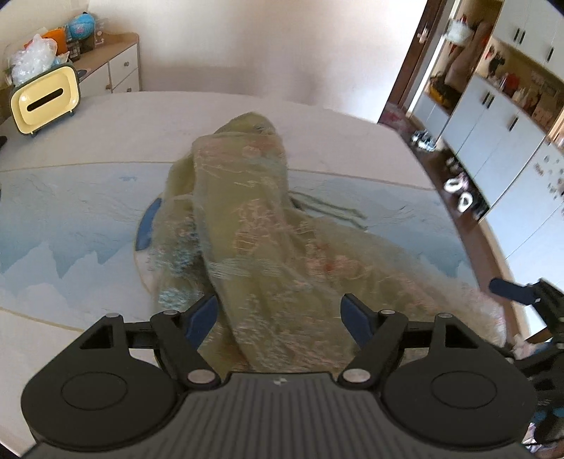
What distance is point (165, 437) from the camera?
38mm

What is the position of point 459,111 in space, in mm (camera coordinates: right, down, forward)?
(1547, -1107, 1749)

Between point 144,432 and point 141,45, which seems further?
point 141,45

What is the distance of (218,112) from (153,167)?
20.0cm

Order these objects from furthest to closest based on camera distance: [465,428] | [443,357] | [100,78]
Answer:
[100,78] → [443,357] → [465,428]

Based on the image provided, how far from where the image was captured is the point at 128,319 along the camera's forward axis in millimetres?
233

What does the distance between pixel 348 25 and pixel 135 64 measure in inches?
35.81

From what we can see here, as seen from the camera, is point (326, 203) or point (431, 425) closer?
point (431, 425)

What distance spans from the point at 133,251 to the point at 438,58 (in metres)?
2.992

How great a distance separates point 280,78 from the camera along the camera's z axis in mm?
1015

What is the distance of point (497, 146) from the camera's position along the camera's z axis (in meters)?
1.384

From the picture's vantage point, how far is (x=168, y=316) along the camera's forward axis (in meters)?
0.094

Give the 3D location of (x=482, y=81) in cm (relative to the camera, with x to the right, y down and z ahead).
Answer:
(162.8, -127.3, 140.4)

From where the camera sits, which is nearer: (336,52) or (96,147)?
(96,147)

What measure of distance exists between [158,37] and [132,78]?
20.5 cm

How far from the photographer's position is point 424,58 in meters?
1.973

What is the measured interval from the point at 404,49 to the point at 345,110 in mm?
448

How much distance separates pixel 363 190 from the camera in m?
0.429

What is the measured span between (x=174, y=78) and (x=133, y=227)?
3.153 ft

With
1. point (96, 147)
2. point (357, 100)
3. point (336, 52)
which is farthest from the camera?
point (357, 100)

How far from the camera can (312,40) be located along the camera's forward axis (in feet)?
2.878

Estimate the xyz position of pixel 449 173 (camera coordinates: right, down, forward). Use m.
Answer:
(1.466, -0.565, 1.942)

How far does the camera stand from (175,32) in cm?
75.7
